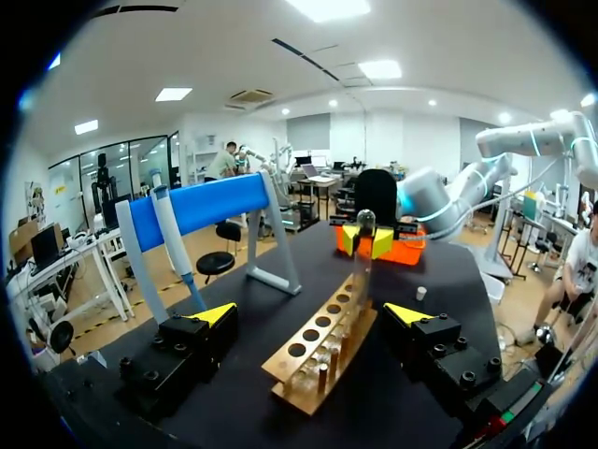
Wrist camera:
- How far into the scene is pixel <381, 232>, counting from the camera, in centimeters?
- Around 22.3 centimeters.
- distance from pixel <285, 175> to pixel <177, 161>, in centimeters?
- Around 354.9 centimeters.
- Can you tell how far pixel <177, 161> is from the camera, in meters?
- Around 4.278 meters.
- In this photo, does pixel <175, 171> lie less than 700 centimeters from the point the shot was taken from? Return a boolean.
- True
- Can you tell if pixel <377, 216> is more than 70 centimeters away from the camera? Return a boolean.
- False
